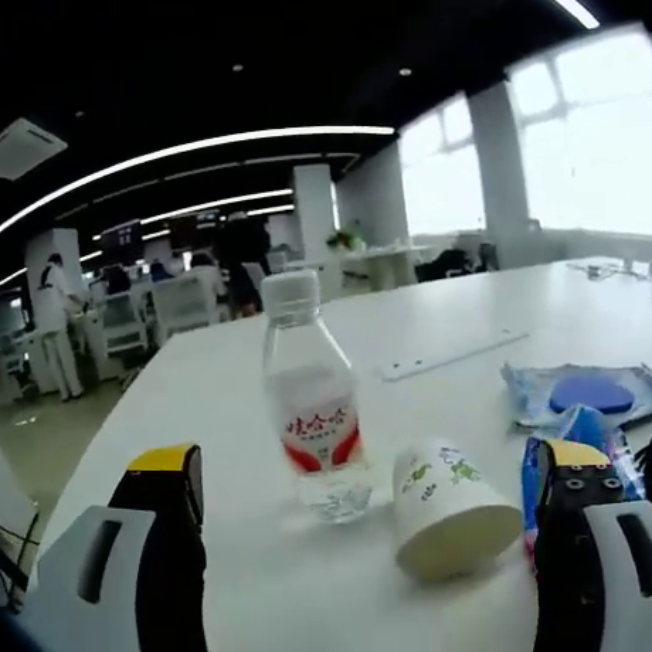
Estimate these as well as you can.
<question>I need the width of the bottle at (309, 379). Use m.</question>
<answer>0.046</answer>
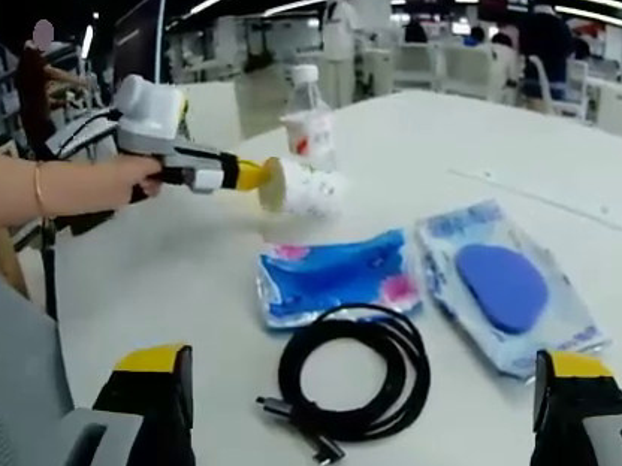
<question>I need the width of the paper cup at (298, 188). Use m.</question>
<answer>0.053</answer>
